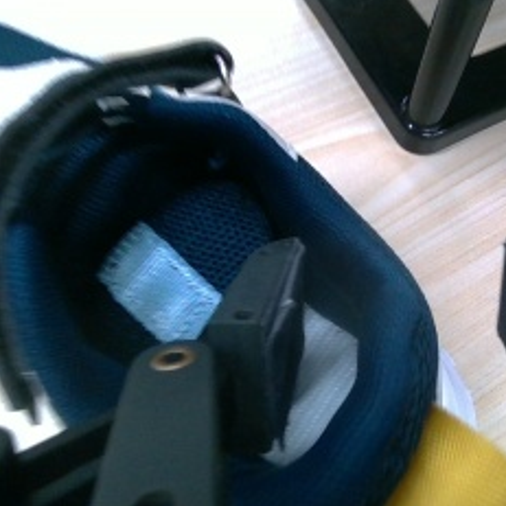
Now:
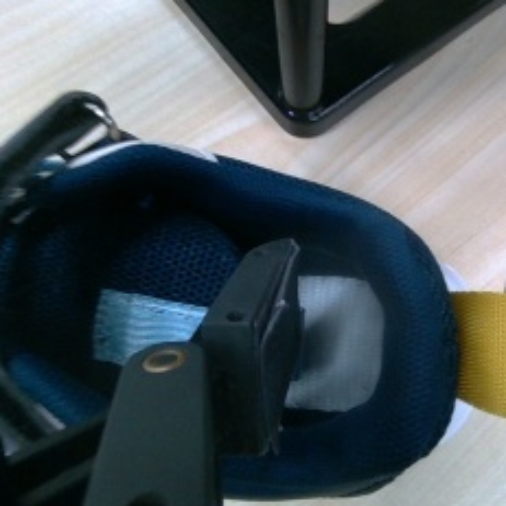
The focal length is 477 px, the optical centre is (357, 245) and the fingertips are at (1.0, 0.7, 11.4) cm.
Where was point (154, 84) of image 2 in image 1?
[283, 82]
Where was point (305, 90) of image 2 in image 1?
[429, 108]
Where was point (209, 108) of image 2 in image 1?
[330, 111]
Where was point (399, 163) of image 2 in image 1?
[503, 194]
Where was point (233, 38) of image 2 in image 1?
[367, 52]
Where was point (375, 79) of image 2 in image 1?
[490, 113]
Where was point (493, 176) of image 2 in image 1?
out of view
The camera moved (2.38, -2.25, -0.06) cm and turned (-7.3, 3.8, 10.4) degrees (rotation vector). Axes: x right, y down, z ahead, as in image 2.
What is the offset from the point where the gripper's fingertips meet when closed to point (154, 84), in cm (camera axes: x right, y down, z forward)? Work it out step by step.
Same point in image 1: (283, 82)
Lens distortion: small
Corrected for the turn = (283, 82) rotated by (7.3, -3.8, -10.4) degrees = (209, 28)
Parallax in y = 28 - 84 = -56 px
Pixels from centre = 28 - 245 = -217 px
Depth = (focal length * move down - pixels from centre * move ahead) / parallax = (477 * (-2.25) - (-217) * (-0.06)) / (-56) = (-1073.25 - 13.02) / (-56) = -1086.27 / (-56) = 19.4 cm
Right of the camera = (x - centre x) * depth / focal length = (154 - 357) * 19.4 / 477 = -8.3 cm
Down from the camera = (y - centre y) * depth / focal length = (84 - 245) * 19.4 / 477 = -6.5 cm
Offset = (right, down, depth) - fingertips = (-8.3, -6.5, 19.4) - (1.0, 0.7, 11.4) = (-9.3, -7.2, 8.0) cm
Is that point where the fingertips would close? no
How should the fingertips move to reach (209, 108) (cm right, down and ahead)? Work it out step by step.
Same point in image 1: (330, 111)
Lens distortion: small
Corrected for the turn = (330, 111) rotated by (7.3, -3.8, -10.4) degrees = (265, 52)
Parallax in x = 265 - 209 = 56 px
Pixels from centre = 265 - 357 = -92 px
Depth = (focal length * move right - pixels from centre * move ahead) / parallax = (477 * 2.38 - (-92) * (-0.06)) / 56 = (1135.26 - 5.52) / 56 = 1129.74 / 56 = 20.2 cm
Right of the camera = (x - centre x) * depth / focal length = (209 - 357) * 20.2 / 477 = -6.3 cm
Down from the camera = (y - centre y) * depth / focal length = (108 - 245) * 20.2 / 477 = -5.8 cm
Offset = (right, down, depth) - fingertips = (-6.3, -5.8, 20.2) - (1.0, 0.7, 11.4) = (-7.3, -6.5, 8.8) cm
Is that point where the fingertips would close? no
